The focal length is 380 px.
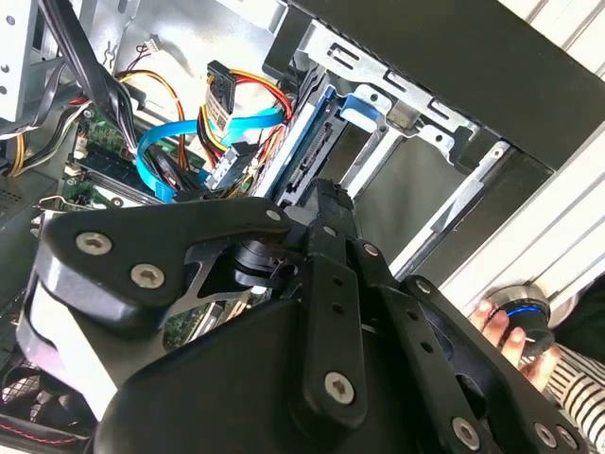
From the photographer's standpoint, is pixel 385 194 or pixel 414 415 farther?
pixel 385 194

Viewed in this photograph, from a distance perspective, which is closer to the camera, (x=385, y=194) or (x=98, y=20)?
(x=98, y=20)

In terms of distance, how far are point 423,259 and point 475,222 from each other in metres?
0.03

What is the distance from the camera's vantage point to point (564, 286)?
1.387 ft

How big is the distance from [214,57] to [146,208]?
25.6cm

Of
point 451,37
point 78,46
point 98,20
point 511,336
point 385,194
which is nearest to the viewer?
point 451,37

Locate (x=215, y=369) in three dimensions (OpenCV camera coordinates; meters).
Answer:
(-0.014, 0.024, 0.063)

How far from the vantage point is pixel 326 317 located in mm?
78

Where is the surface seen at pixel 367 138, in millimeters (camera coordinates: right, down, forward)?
(32, -41, 178)

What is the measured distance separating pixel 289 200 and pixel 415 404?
5.38 inches

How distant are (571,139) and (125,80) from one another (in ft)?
1.02

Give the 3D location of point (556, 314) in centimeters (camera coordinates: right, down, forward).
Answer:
(47.4, 16.5, 68.9)

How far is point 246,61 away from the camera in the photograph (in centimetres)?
30.5

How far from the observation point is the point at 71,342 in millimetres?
65

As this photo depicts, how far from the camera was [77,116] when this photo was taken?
31.1 centimetres

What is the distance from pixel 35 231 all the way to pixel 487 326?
470 mm

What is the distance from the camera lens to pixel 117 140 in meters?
0.33

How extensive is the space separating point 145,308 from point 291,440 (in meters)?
0.03

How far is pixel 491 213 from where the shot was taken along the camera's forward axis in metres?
0.17

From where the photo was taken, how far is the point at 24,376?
34.0cm

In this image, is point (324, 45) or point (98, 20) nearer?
point (324, 45)

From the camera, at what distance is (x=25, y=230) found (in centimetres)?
33.3

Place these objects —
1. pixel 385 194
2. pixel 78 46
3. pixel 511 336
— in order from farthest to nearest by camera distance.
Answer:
pixel 511 336 > pixel 385 194 > pixel 78 46
